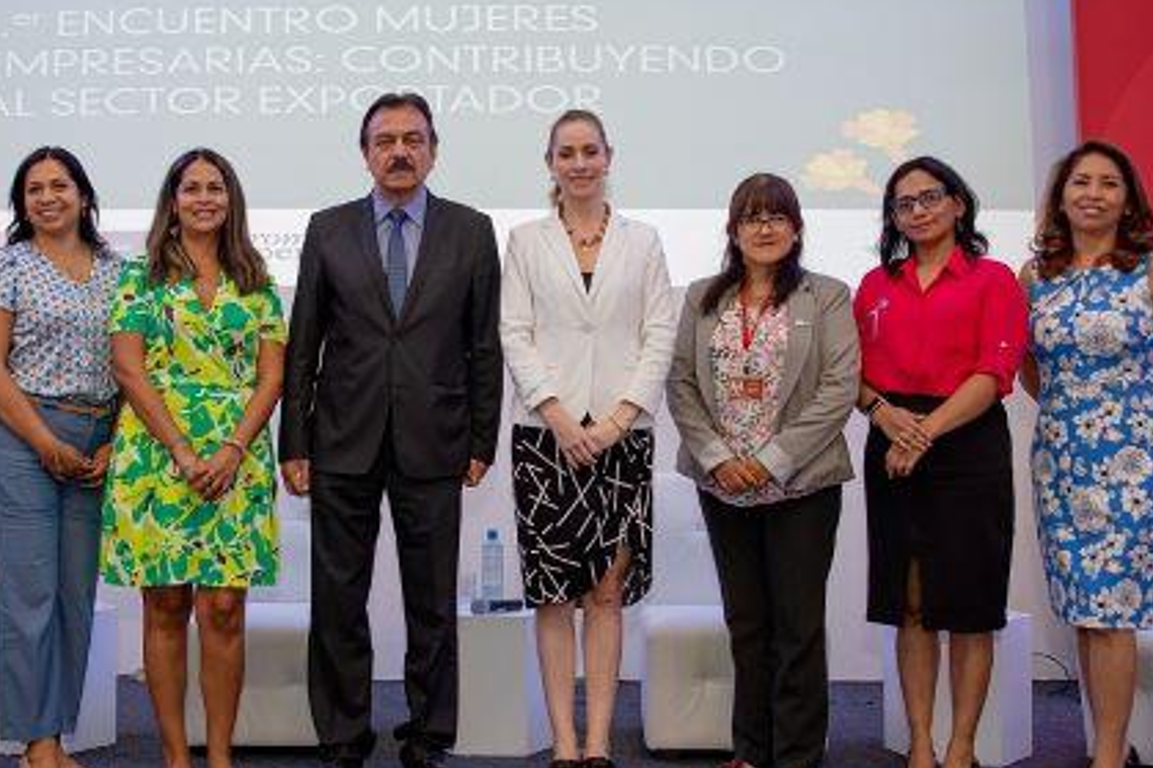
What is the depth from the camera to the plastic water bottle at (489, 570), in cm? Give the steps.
Edge pixels: (489, 527), (489, 612)
Real size across the view ≈ 25.9 cm
Apparent size = 612 - 527 = 85 px
Focal length ≈ 1390 px
Depth = focal length · real size / apparent size = 1390 · 25.9 / 85 = 423.5 cm
